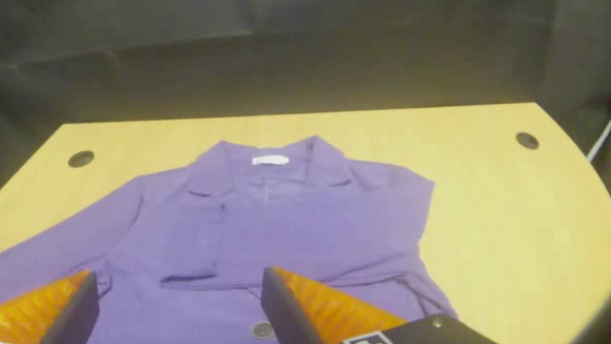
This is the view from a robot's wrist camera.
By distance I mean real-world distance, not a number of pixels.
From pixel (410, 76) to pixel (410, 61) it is 1.3in.
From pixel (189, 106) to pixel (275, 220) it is 14.2in.
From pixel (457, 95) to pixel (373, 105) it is 7.4in.
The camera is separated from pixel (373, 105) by 24.3in.
